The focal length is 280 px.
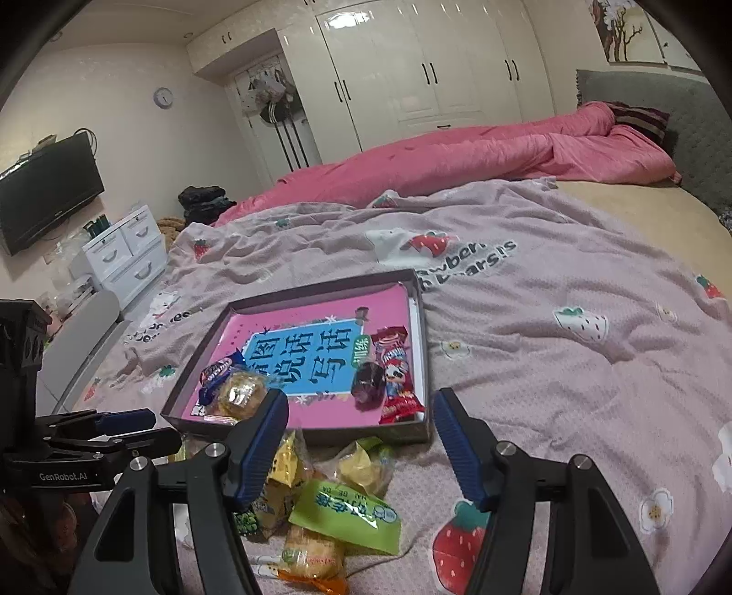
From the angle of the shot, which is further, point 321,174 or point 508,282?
point 321,174

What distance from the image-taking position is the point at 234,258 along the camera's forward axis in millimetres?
624

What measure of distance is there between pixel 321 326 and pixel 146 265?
148.2 centimetres

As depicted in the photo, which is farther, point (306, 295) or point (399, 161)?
point (399, 161)

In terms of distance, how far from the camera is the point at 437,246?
391mm

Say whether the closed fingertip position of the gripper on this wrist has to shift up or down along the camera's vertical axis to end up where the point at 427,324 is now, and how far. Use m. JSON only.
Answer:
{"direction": "up", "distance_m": 0.032}

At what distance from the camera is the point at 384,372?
0.247m

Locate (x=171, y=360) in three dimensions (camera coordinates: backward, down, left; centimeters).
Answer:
(-39.2, 6.8, 32.3)

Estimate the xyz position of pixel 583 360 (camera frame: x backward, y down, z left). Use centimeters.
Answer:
(-19.7, 3.7, -20.1)

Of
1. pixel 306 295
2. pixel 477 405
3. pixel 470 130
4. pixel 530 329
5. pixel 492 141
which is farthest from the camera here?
pixel 470 130

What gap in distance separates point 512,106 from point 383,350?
283.0 centimetres

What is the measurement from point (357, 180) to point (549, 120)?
3.727 ft

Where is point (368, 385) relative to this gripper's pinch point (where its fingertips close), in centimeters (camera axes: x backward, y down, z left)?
(-11.0, 2.0, -0.4)

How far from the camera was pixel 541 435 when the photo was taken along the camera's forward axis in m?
0.165

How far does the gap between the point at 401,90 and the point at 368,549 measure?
2.778 m

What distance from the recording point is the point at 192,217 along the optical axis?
5.768ft

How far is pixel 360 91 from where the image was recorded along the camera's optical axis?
1.881 meters

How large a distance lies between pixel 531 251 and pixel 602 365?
0.654ft

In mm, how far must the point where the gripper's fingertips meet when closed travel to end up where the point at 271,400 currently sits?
45

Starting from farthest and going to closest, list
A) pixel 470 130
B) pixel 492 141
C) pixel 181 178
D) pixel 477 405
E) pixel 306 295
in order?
pixel 181 178 > pixel 470 130 > pixel 492 141 > pixel 306 295 > pixel 477 405

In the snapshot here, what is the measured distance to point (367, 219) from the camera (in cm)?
58.7

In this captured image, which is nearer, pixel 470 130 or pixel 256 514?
pixel 256 514

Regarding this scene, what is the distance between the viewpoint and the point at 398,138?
84.80 inches

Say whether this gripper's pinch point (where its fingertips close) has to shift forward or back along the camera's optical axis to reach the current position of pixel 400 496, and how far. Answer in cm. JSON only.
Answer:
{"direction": "forward", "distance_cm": 4.7}

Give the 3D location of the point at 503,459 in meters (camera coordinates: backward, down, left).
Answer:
(-0.068, 0.041, -0.041)

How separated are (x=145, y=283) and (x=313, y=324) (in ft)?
4.701

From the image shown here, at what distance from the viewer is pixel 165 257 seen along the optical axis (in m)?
1.352
